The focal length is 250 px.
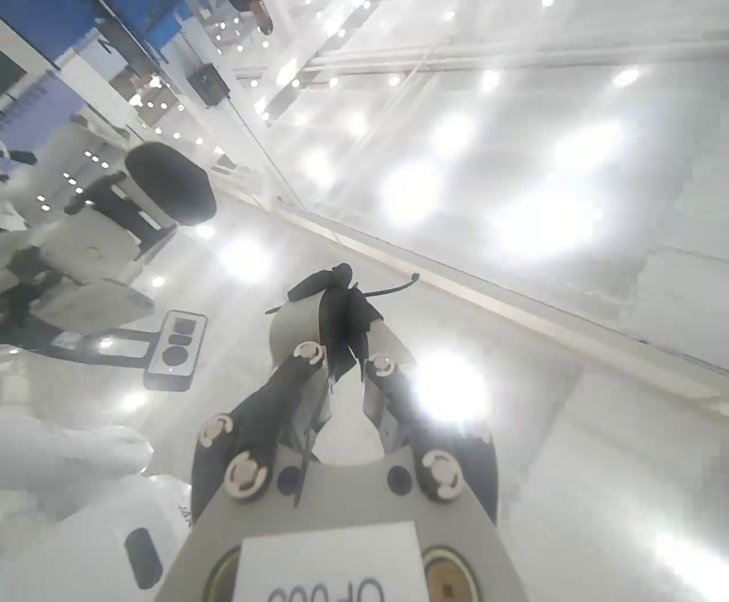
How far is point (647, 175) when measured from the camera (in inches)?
189.91

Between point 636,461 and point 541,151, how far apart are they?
6469mm

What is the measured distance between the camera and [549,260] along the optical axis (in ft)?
16.92

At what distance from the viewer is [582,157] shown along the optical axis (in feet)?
17.71

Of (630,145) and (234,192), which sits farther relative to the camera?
(234,192)

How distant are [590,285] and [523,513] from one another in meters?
4.45

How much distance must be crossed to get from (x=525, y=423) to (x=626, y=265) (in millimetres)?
3508

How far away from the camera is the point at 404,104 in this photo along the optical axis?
8206mm

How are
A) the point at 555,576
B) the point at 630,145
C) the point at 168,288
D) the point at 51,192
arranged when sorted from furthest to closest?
the point at 51,192 > the point at 168,288 > the point at 630,145 > the point at 555,576

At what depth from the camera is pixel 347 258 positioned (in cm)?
732.1

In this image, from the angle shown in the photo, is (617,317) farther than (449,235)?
No

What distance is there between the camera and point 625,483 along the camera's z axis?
4.54 metres

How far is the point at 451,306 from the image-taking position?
615.4 centimetres

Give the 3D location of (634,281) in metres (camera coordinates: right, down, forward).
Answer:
(5.114, -0.310, 4.569)

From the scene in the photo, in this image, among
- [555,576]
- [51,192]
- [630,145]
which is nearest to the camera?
[555,576]

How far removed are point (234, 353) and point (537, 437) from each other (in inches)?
295.24

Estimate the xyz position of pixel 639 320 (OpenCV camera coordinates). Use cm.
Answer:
(503.5, 36.5, 441.9)

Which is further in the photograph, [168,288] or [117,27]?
[168,288]

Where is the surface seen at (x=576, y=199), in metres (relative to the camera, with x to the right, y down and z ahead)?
(4.657, -2.048, 5.244)

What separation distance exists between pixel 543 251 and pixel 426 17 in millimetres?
8788

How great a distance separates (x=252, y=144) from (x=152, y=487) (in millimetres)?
8129

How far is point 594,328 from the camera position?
4490mm

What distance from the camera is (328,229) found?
720.0 centimetres
